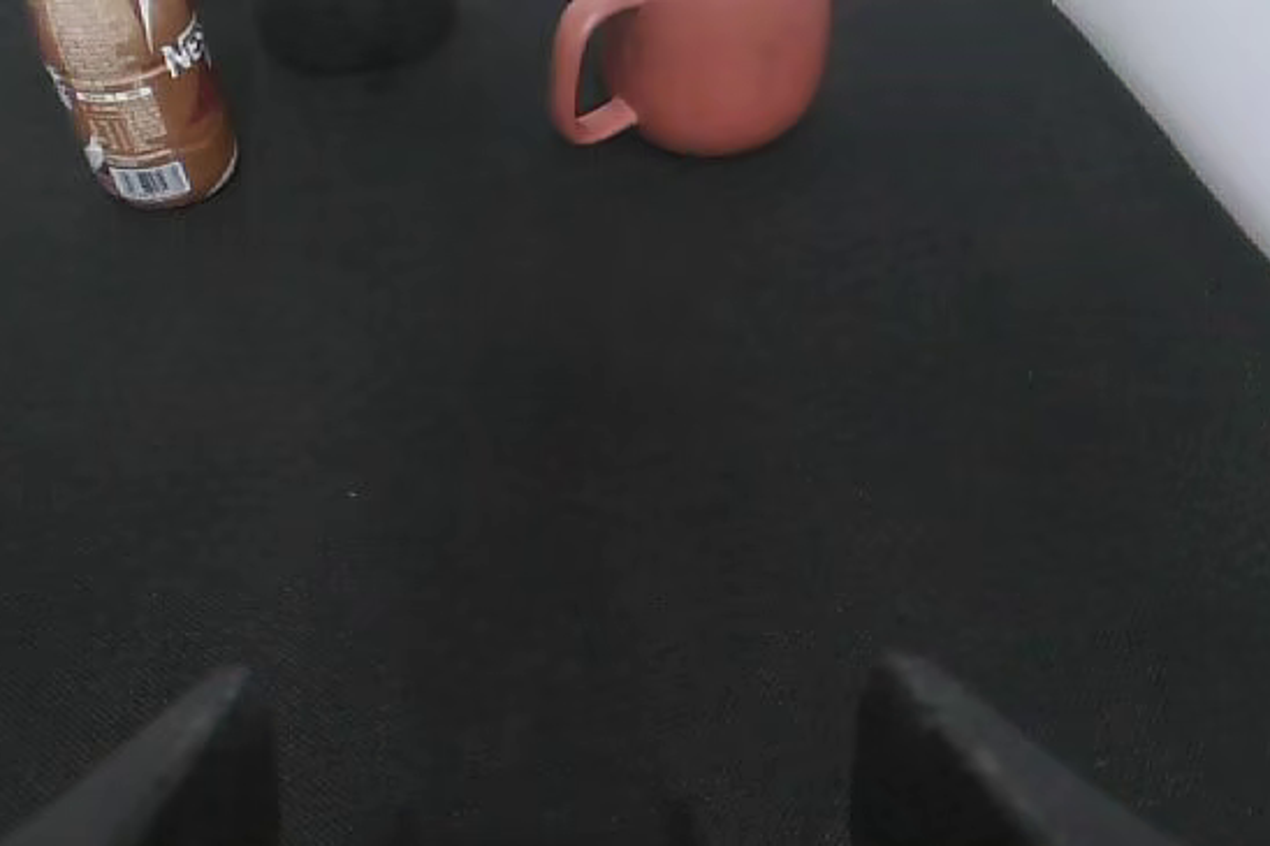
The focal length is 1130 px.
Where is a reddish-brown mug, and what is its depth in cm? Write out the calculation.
Location: (694, 63)
Endpoints: (552, 78), (819, 78)
Size in pixels = 819 - 552 = 267 px
Physical size ~ 9.1 cm
Depth = focal length * physical size / size in pixels = 1130 * 9.1 / 267 = 38.5 cm
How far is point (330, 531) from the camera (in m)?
0.314
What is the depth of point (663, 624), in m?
0.292
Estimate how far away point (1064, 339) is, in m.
0.350
